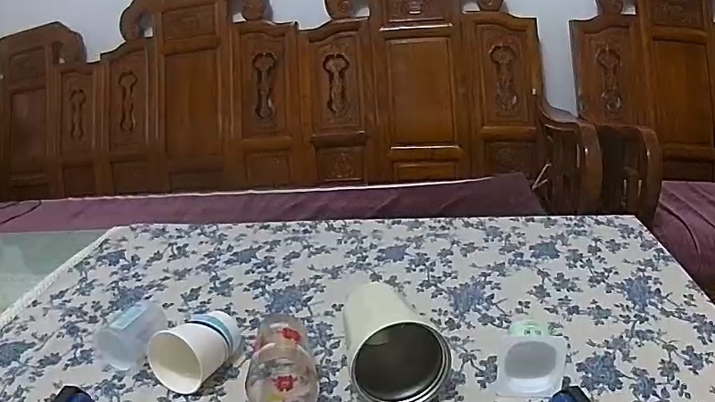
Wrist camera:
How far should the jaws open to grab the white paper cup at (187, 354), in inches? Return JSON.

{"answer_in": 2.4}

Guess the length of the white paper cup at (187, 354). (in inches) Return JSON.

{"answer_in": 4.0}

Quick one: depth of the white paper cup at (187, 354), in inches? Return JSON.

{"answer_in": 20.5}

